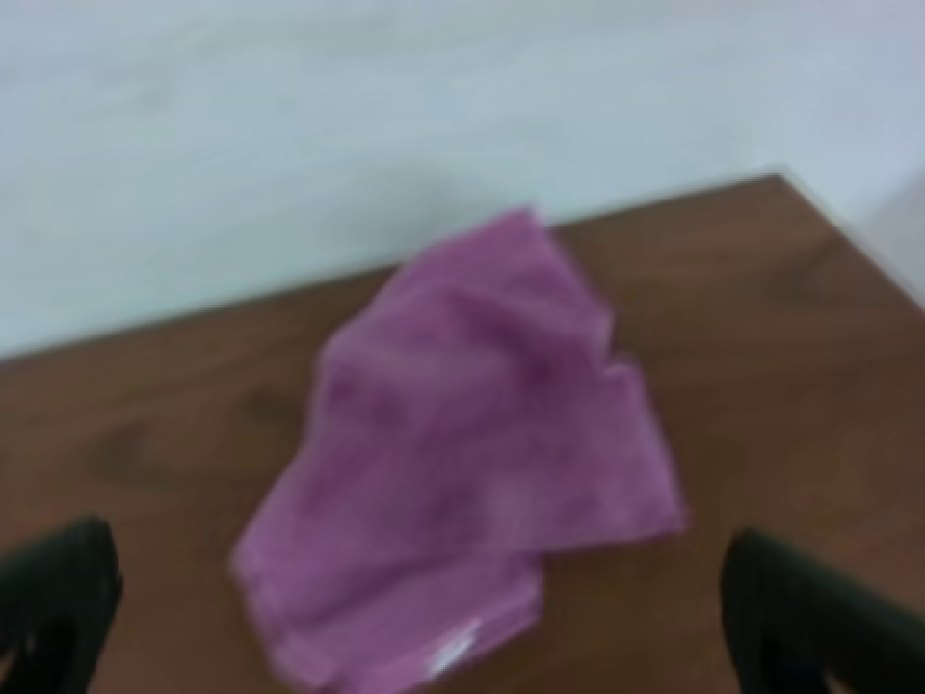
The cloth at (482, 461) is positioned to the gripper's right.
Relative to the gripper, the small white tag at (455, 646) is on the right.
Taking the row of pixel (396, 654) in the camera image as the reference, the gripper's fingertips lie above it.
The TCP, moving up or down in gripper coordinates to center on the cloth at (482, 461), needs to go 10.7 cm down.
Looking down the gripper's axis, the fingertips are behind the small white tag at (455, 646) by 10.6 cm.
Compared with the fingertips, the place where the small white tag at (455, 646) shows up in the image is lower.
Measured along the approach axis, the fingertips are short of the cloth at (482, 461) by 18.1 cm.
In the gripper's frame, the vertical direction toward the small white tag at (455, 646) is down.
